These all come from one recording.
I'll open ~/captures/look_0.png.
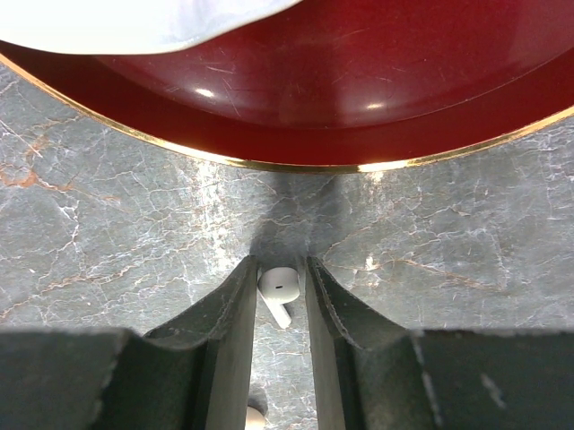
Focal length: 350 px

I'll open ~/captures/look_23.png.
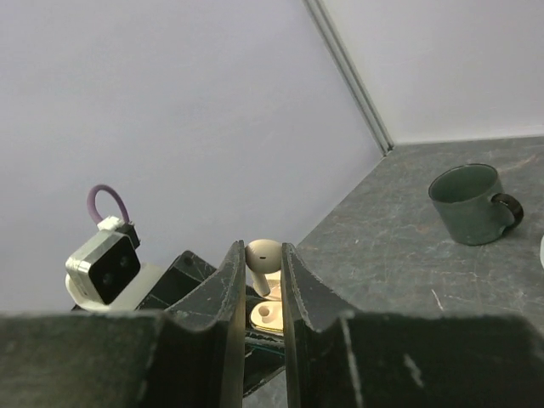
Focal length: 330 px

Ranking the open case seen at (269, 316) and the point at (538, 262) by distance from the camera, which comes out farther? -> The point at (538, 262)
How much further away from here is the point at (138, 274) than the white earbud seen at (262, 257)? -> 125 mm
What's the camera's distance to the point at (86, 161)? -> 626 mm
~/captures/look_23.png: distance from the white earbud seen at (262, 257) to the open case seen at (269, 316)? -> 95 mm
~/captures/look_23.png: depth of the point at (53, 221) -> 614 mm
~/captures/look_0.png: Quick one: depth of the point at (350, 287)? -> 155 mm
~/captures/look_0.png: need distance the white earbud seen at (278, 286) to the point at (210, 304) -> 60 mm
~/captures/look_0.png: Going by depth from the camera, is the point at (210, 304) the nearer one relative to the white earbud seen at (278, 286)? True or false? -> True
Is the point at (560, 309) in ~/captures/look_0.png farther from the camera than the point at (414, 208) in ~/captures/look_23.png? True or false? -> False
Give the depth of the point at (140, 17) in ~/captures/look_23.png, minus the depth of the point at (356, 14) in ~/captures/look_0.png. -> 526 mm
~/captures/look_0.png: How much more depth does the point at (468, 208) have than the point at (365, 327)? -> 63 mm
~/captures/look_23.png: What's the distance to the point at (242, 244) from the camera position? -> 144 mm
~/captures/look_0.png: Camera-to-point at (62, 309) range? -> 169 mm
